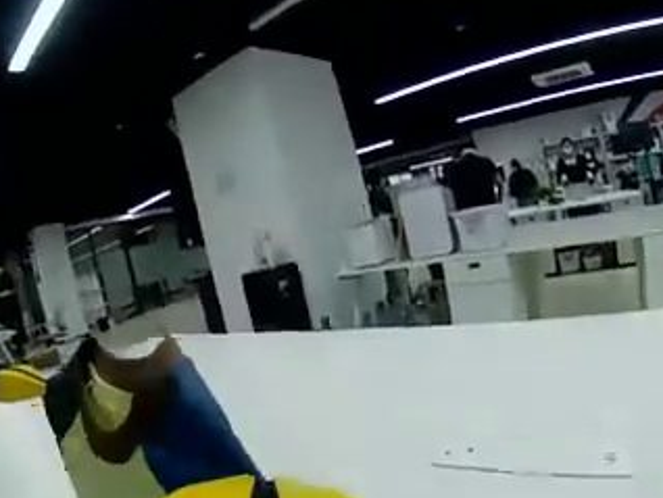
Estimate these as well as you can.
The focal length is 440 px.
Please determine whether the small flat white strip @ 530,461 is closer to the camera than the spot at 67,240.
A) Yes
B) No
A)
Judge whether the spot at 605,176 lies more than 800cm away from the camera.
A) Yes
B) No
B)
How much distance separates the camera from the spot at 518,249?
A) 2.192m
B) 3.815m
A)
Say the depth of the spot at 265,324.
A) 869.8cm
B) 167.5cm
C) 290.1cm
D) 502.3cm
C)
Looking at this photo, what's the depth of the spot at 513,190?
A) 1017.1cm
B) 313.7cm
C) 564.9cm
C)
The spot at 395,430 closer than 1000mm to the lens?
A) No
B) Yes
B)
